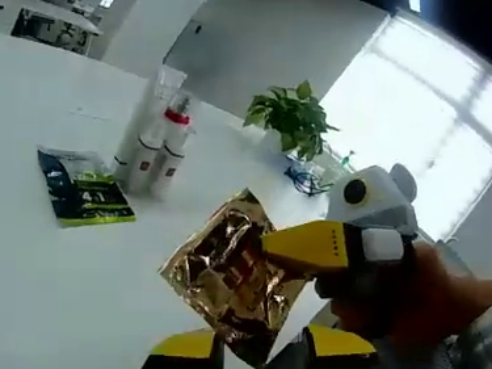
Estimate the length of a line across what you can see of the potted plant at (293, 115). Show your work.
Actual size ≈ 31.6 cm
Endpoints: (263, 94), (322, 135)
Apparent size = √((322 - 263)² + (135 - 94)²) = 72 px
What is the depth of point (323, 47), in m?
2.476
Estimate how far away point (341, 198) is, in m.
0.234
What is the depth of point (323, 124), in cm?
115.7
